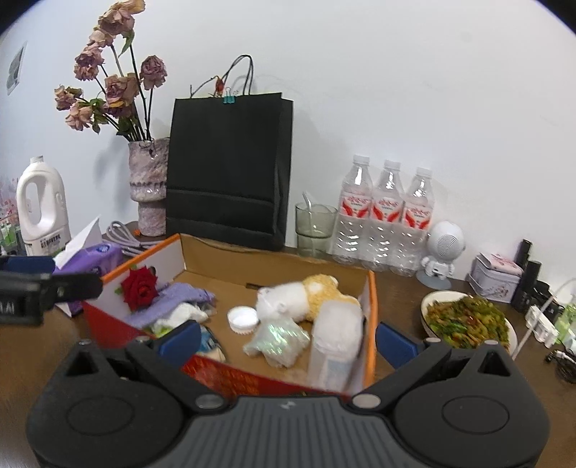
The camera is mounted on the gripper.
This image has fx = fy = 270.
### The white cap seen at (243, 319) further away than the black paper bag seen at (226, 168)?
no

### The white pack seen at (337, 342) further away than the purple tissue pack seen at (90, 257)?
no

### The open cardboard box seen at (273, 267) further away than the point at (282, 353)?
yes

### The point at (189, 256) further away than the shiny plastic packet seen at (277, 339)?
yes

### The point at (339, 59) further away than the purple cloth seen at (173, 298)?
yes

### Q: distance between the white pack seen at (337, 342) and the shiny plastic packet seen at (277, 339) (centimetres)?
approximately 6.9 centimetres

